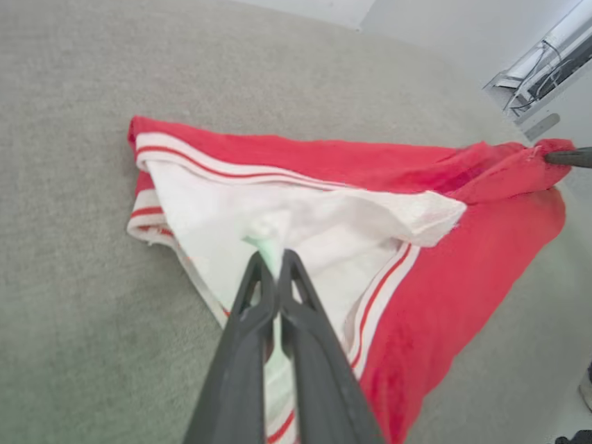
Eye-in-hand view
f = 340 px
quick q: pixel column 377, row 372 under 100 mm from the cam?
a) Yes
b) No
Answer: b)
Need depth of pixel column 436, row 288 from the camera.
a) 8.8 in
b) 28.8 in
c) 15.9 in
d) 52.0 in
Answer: a)
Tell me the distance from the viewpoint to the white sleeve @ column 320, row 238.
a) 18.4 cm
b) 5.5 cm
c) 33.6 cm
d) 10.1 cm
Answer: a)
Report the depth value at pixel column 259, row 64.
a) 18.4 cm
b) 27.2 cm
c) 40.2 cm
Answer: b)
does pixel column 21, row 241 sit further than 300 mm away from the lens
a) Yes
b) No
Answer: b)
